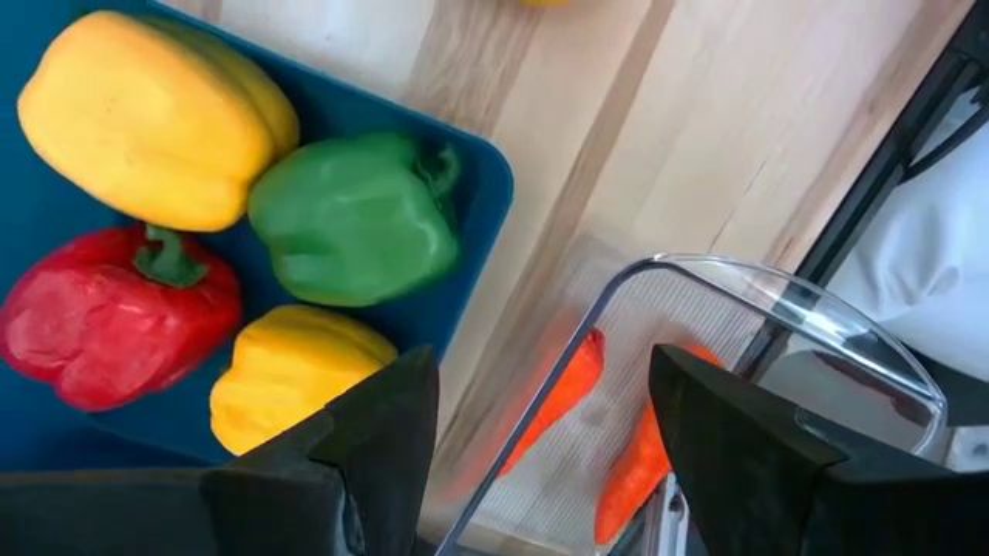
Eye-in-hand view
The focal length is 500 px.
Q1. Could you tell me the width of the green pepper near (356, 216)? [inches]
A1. It measures about 3.1 in.

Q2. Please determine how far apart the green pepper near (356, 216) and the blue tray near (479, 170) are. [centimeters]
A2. My estimate is 5.8 cm.

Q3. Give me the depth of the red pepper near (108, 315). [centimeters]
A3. That's 20.1 cm.

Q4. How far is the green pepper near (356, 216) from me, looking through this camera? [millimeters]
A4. The green pepper near (356, 216) sits about 191 mm away.

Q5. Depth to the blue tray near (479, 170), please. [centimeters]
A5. Its depth is about 21.8 cm.

